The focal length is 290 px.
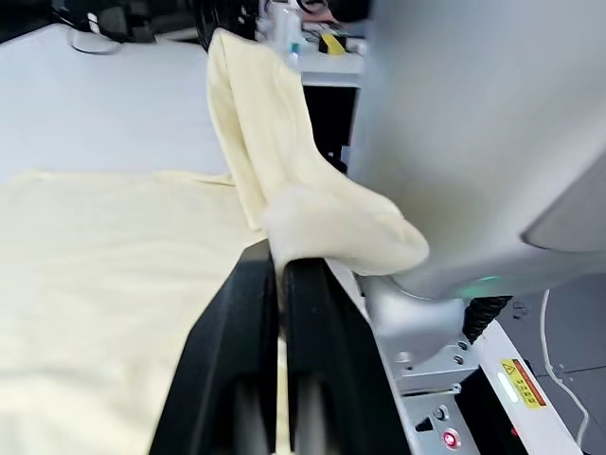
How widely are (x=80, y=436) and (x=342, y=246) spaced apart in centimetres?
16.2

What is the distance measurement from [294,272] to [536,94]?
12.0 cm

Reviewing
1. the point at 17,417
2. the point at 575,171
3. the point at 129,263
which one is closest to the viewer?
the point at 575,171

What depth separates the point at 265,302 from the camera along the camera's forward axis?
2.45 inches

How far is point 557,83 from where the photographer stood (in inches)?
4.09

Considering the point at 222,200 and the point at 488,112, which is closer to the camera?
the point at 488,112

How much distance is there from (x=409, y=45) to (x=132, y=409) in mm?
249

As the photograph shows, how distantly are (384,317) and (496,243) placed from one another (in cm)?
12.9

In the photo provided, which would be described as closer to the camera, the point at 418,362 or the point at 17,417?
the point at 17,417

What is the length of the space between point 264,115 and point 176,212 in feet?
0.542

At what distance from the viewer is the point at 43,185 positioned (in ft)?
0.940

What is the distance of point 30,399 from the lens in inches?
5.80

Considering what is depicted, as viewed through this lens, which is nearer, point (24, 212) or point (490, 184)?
point (490, 184)

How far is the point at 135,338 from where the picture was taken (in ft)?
0.591

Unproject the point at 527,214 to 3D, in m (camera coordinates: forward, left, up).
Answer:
(0.117, -0.092, 0.010)

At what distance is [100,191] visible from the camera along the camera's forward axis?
11.39 inches

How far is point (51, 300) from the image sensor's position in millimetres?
193

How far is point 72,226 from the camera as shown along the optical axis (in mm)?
248

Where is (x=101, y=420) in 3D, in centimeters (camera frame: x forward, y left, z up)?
(14.5, 10.2, -9.2)

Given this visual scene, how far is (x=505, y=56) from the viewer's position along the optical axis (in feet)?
0.385

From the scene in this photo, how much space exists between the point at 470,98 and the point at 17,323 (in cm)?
28.6

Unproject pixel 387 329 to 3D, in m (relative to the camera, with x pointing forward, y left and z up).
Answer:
(0.247, -0.073, -0.077)

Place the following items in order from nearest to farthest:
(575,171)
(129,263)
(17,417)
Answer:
(575,171), (17,417), (129,263)
